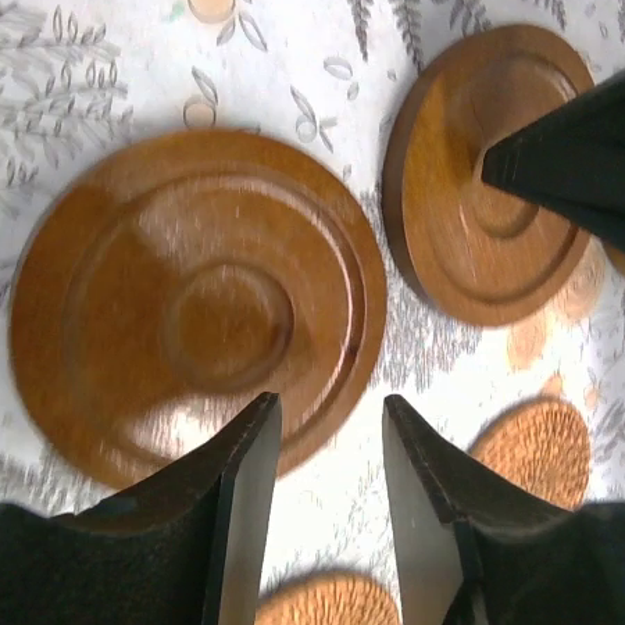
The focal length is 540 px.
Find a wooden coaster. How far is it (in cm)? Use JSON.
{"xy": [204, 274], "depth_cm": 14.7}
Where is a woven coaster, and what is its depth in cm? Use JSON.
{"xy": [331, 617], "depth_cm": 21.2}
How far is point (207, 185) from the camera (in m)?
0.14
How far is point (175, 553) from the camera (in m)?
0.06
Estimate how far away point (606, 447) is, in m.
0.31
